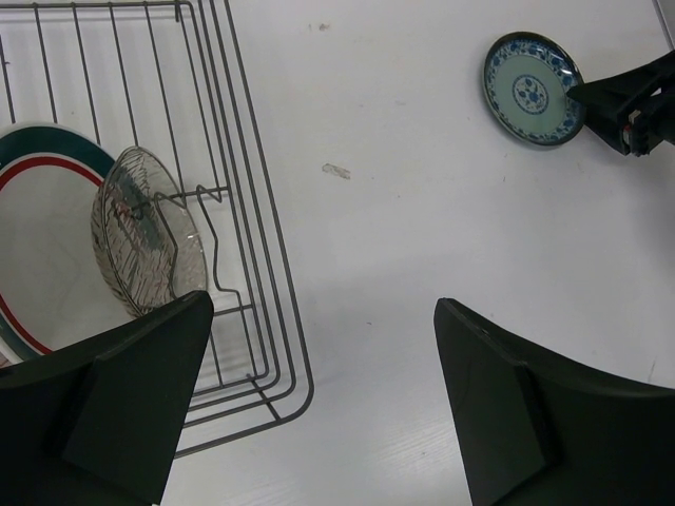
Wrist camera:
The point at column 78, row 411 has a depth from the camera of 76 millimeters.
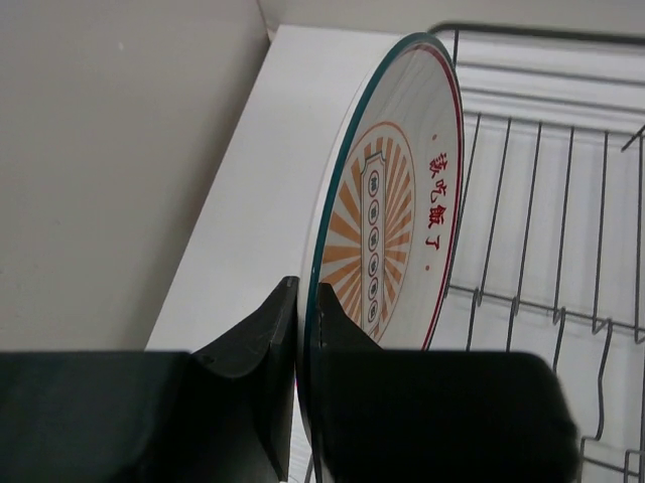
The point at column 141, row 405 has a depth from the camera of 32 millimeters.
